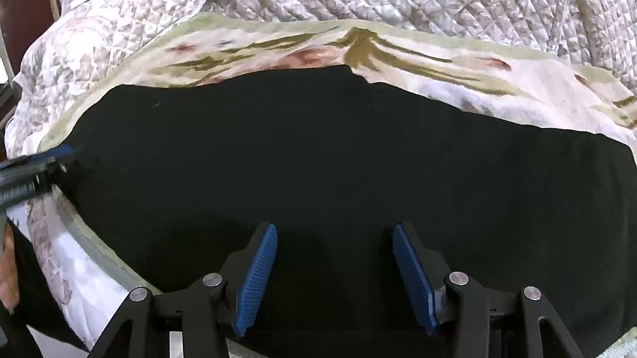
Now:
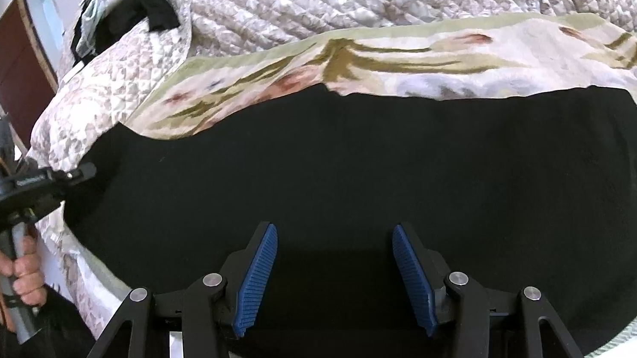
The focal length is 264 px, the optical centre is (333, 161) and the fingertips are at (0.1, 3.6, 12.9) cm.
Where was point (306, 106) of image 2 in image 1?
[327, 84]
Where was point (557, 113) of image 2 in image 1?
[566, 149]
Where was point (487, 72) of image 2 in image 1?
[505, 96]
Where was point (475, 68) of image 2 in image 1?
[493, 90]
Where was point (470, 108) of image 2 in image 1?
[488, 124]
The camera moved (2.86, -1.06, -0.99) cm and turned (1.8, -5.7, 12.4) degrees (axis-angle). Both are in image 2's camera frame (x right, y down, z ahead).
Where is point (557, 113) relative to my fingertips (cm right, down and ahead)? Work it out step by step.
In image 1: (566, 149)
Lens distortion: too large to triangulate
Estimated depth ≈ 14.2 cm
Right of the camera ≈ 16.9 cm
Down from the camera ≈ -3.6 cm
Offset = (right, down, depth) - fingertips = (16.9, -3.6, 14.2) - (0.1, 3.6, 12.9) = (16.8, -7.2, 1.3) cm
Is that point where the fingertips would close? no
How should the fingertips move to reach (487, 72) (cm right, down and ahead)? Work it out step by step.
In image 1: (505, 96)
Lens distortion: too large to triangulate
Estimated depth ≈ 22.8 cm
Right of the camera ≈ 16.0 cm
Down from the camera ≈ -9.2 cm
Offset = (right, down, depth) - fingertips = (16.0, -9.2, 22.8) - (0.1, 3.6, 12.9) = (15.9, -12.8, 9.9) cm
Is that point where the fingertips would close? no
